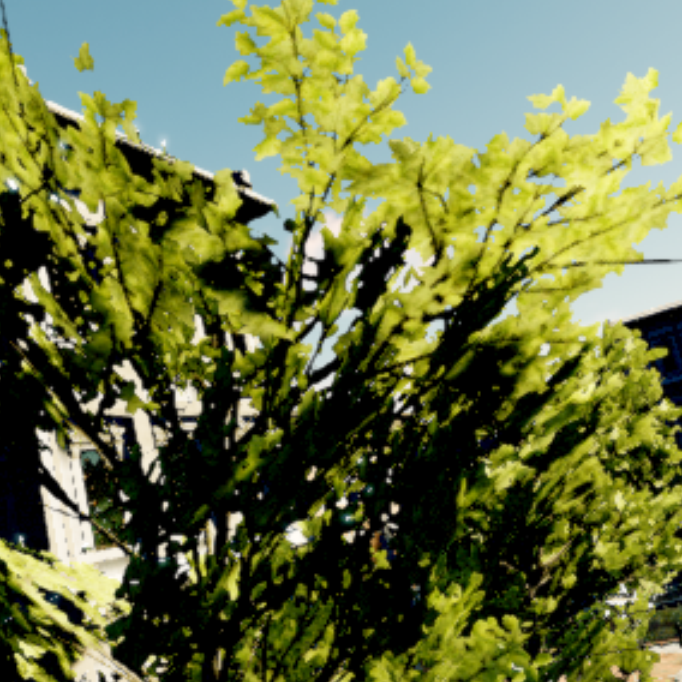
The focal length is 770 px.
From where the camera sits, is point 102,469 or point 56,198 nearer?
point 56,198

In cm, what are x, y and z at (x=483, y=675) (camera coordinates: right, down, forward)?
(129, 296, 654)

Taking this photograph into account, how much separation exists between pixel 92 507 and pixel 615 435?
13295 millimetres

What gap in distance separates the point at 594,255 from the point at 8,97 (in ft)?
13.5

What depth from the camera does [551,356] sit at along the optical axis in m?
6.18

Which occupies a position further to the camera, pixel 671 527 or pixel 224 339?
pixel 224 339

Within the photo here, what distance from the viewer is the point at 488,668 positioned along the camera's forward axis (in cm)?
656

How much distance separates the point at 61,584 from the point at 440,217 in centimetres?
563

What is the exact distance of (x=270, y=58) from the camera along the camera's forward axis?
4.12 metres

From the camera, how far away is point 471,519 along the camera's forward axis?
42.4 ft

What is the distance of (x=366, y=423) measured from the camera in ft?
17.7

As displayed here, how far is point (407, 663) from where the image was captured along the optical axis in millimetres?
6882

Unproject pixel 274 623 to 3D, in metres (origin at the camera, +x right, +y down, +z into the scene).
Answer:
(-0.61, 2.82, 7.65)

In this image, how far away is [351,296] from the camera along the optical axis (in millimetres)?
4946

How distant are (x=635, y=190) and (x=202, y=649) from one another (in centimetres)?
425

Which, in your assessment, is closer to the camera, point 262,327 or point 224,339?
point 262,327

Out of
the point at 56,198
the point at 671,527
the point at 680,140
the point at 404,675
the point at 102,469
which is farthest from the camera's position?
the point at 671,527

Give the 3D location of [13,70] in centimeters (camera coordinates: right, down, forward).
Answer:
(-202, -169, 522)

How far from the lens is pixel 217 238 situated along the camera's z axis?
485 centimetres

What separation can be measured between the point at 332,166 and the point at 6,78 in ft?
7.51

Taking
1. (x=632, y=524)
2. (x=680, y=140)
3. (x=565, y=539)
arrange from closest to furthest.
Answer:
1. (x=680, y=140)
2. (x=632, y=524)
3. (x=565, y=539)

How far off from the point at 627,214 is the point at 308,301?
2.32 meters

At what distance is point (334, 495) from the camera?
244 inches
